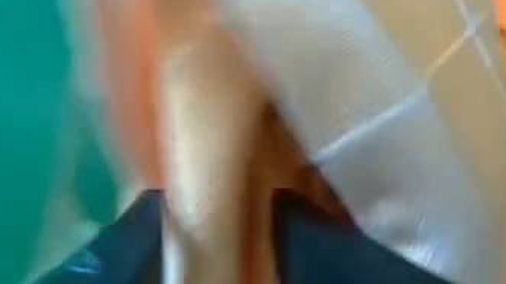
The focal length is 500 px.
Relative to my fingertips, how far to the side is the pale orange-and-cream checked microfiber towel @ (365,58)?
right by 2.4 centimeters
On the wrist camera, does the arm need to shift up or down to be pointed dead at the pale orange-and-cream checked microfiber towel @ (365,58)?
up
